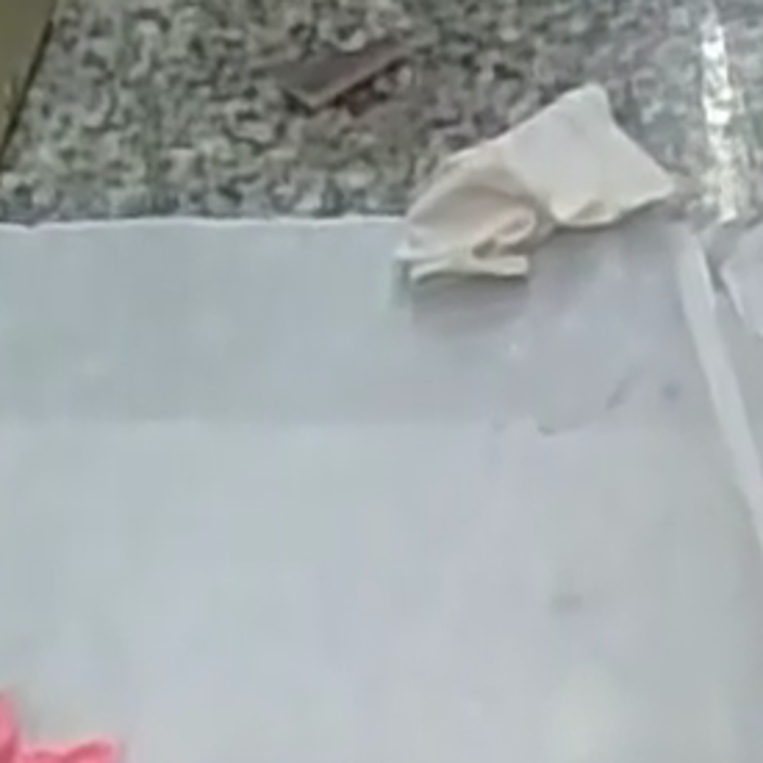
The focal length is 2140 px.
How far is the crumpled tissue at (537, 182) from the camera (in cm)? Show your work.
Edges: (397, 261), (630, 139)
Actual size ≈ 6.6 cm
Size in the image = √((630 - 397)² + (261 - 139)²) = 263 px
Distance = focal length × actual size / size in the image = 2140 × 6.6 / 263 = 53.7 cm
